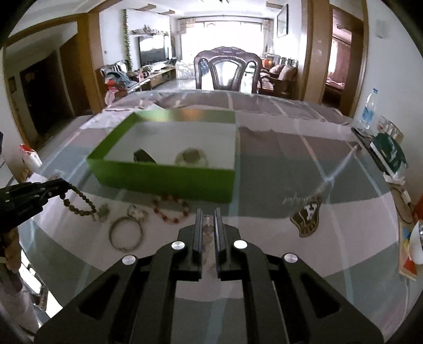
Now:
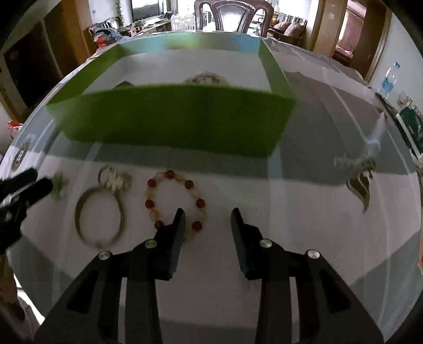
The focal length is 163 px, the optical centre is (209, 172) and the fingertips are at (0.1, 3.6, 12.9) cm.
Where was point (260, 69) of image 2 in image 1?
[230, 144]
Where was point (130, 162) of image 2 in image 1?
[146, 204]
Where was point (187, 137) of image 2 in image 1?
[180, 192]
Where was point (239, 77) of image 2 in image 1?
[215, 150]
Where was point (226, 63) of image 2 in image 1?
[208, 137]
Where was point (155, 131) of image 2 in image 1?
[161, 187]
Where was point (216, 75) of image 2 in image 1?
[198, 149]
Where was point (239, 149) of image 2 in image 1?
[211, 199]
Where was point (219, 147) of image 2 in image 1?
[199, 198]
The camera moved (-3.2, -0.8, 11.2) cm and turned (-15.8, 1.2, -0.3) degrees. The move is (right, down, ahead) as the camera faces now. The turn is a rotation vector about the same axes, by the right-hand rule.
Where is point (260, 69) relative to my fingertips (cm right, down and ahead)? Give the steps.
Same point in image 1: (230, 144)
Lens distortion: too large to triangulate
Depth ≈ 19.5 cm
Right of the camera ≈ 7.4 cm
Down from the camera ≈ -14.9 cm
From the fingertips = (right, down, depth) − fingertips = (7.4, -14.9, 19.5) − (0.1, 3.6, 12.9) = (7.3, -18.5, 6.6) cm
Is that point where the fingertips would close? no
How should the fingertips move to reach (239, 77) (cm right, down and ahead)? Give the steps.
Same point in image 1: (215, 150)
Lens distortion: too large to triangulate
Depth ≈ 19.6 cm
Right of the camera ≈ 4.1 cm
Down from the camera ≈ -13.0 cm
From the fingertips = (right, down, depth) − fingertips = (4.1, -13.0, 19.6) − (0.1, 3.6, 12.9) = (4.0, -16.6, 6.7) cm
Is that point where the fingertips would close? no
